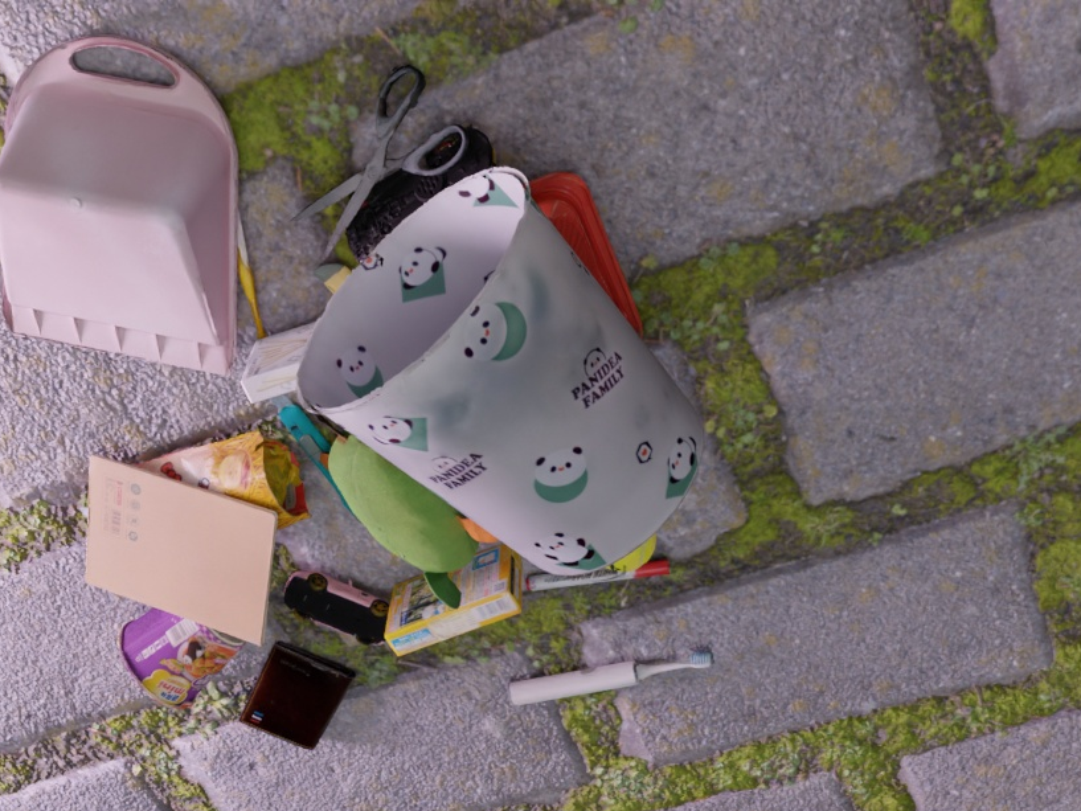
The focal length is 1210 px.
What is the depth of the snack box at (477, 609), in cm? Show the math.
Opposite edges: (386, 624), (523, 574)
Physical span across the line of sight: about 14.7 cm
Apparent span = sqrt((523 - 386)^2 + (624 - 574)^2) = 146 px
Distance = focal length * physical span / apparent span = 1210 * 14.7 / 146 = 121.8 cm
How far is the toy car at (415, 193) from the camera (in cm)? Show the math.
Opposite edges: (346, 237), (488, 137)
Physical span across the line of sight: about 14.5 cm
Apparent span = sqrt((488 - 346)^2 + (237 - 137)^2) = 174 px
Distance = focal length * physical span / apparent span = 1210 * 14.5 / 174 = 100.8 cm
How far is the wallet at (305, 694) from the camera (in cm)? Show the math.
Opposite edges: (316, 654), (277, 737)
Physical span across the line of sight: about 10.2 cm
Apparent span = sqrt((316 - 277)^2 + (737 - 654)^2) = 92 px
Distance = focal length * physical span / apparent span = 1210 * 10.2 / 92 = 134.2 cm
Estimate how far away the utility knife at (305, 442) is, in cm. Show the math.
Opposite edges: (270, 398), (352, 512)
Physical span across the line of sight: about 13.7 cm
Apparent span = sqrt((352 - 270)^2 + (512 - 398)^2) = 140 px
Distance = focal length * physical span / apparent span = 1210 * 13.7 / 140 = 118.4 cm
